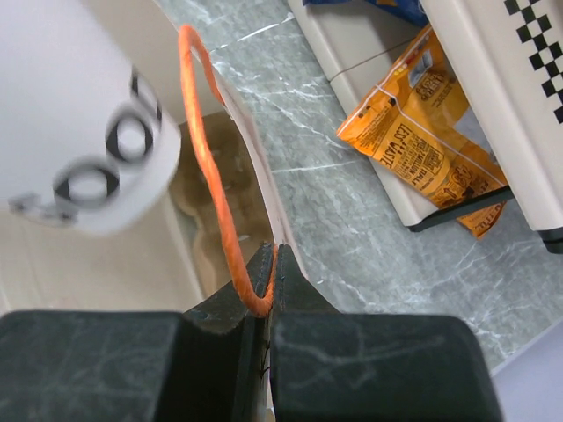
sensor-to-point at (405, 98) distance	17.1 inches
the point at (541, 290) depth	21.7 inches
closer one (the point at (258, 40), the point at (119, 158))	The point at (119, 158)
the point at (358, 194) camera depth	19.2 inches
